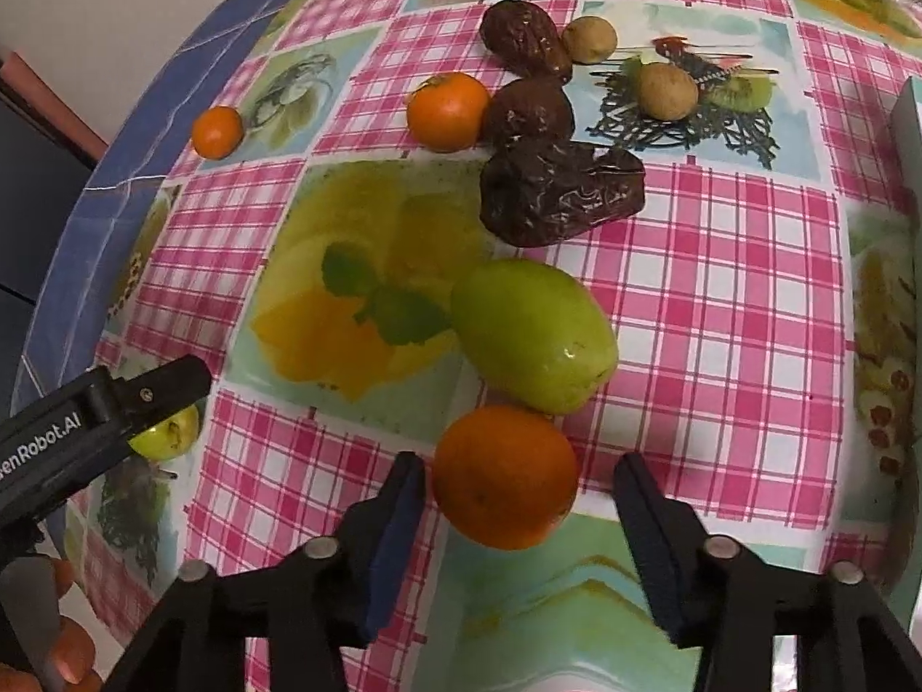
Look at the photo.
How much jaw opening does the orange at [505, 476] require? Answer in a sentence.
I'd say 3.8 centimetres.
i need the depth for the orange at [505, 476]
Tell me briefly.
Around 10.4 centimetres.
